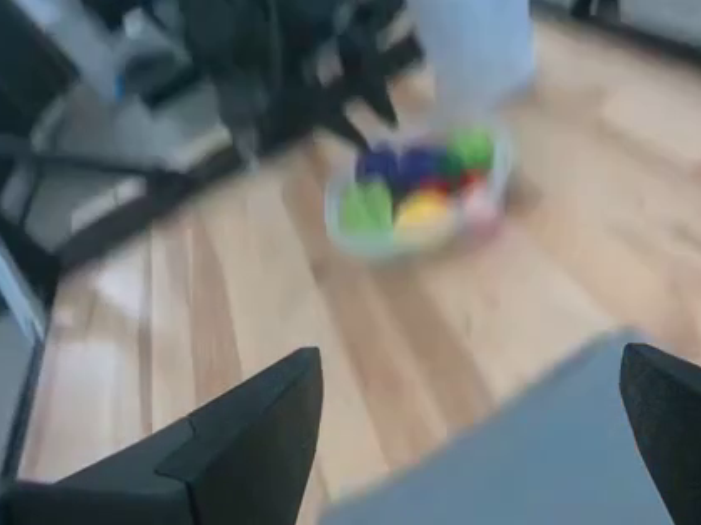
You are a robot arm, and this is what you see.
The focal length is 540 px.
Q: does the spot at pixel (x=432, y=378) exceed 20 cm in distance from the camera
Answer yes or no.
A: yes
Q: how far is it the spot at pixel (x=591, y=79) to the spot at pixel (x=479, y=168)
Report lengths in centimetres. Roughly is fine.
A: 18 cm
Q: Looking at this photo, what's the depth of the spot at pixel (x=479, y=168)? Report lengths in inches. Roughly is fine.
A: 18 in
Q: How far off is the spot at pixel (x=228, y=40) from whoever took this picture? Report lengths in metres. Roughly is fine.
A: 0.44 m
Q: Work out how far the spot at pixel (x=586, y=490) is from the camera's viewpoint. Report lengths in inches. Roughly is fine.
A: 10 in
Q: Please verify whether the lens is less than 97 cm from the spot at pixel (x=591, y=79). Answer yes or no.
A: yes
